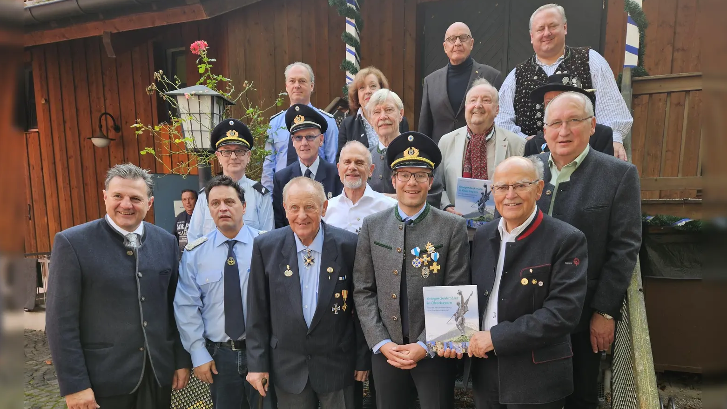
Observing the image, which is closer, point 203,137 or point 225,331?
point 225,331

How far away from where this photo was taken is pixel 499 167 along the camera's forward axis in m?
2.51

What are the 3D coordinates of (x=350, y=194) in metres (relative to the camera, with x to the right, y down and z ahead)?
(-0.10, -0.08, 3.35)

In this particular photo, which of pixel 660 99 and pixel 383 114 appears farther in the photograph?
pixel 660 99

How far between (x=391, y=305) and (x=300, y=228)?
2.48ft

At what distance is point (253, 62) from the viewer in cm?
858

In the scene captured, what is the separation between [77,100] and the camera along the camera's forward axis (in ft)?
33.7

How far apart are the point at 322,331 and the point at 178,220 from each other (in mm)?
4495

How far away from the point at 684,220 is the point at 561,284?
10.2 ft

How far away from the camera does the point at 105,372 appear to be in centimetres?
269

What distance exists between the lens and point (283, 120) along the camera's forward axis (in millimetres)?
4989

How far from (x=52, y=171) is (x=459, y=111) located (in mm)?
10576

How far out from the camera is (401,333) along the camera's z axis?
267cm

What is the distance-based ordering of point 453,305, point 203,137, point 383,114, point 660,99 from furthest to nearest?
point 660,99
point 203,137
point 383,114
point 453,305

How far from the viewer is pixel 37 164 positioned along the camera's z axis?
34.9 ft

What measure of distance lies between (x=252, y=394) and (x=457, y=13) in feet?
21.4

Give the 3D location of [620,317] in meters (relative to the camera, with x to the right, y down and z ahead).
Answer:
(1.67, 0.74, 2.84)

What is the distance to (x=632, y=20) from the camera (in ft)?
16.1

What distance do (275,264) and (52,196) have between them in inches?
410

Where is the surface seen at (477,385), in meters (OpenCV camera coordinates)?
(0.68, 1.08, 2.60)

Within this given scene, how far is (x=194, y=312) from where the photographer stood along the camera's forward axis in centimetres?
301

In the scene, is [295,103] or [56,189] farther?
[56,189]

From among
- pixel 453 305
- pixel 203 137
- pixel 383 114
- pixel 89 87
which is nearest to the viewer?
pixel 453 305
